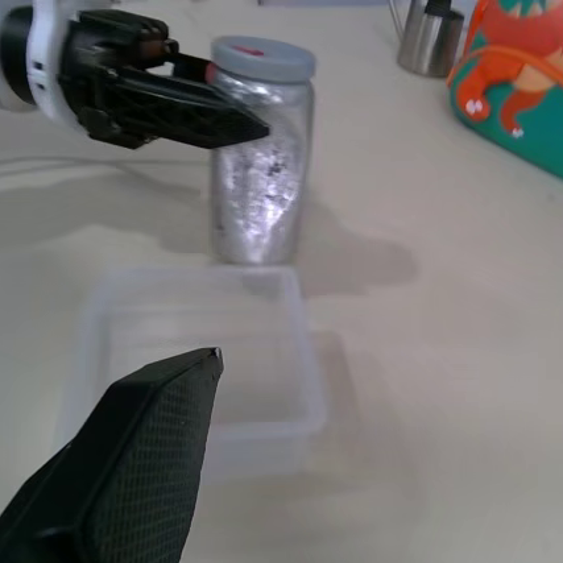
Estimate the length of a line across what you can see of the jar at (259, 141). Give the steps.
Actual size ≈ 12.9 cm
Opposite edges: (256, 266), (263, 39)
Size in pixels = sqrt((263 - 256)^2 + (266 - 39)^2) = 227 px
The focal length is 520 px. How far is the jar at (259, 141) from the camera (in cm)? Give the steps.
Depth = focal length * actual size / size in pixels = 520 * 12.9 / 227 = 29.6 cm
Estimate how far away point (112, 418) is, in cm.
6.9
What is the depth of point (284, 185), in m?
0.30
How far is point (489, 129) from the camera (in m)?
0.54
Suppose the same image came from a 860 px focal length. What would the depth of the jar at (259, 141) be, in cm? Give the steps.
Depth = focal length * actual size / size in pixels = 860 * 12.9 / 227 = 48.9 cm
